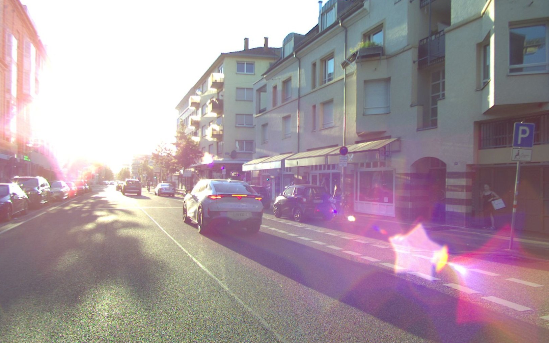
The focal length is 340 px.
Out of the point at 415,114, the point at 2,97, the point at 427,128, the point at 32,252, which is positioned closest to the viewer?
the point at 32,252

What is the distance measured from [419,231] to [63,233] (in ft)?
38.3

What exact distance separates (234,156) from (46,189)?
21.6 meters

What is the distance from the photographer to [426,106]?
15.9 m

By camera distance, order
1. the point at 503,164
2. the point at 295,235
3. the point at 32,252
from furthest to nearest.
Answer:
the point at 503,164 > the point at 295,235 > the point at 32,252

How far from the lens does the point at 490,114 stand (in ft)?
39.8

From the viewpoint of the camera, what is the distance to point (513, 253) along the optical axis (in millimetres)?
8740

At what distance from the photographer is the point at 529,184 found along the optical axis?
12315mm

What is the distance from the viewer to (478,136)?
41.5 ft

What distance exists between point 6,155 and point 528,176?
2898 cm

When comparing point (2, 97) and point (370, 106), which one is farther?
point (2, 97)

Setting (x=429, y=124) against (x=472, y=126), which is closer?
(x=472, y=126)

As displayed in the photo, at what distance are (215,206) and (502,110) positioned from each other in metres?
10.0

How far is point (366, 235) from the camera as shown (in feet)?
36.7

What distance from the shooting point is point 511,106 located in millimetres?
11240

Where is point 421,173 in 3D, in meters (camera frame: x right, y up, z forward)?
(6.58, -0.10, 15.59)

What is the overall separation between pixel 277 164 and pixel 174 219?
1126cm

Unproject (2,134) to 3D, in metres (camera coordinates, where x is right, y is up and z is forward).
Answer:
(-20.64, 2.73, 24.30)

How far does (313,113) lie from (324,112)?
3.51 feet

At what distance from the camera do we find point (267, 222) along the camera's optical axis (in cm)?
888

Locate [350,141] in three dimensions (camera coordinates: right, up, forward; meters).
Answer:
(4.11, 1.61, 18.68)

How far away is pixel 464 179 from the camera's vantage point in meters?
12.9
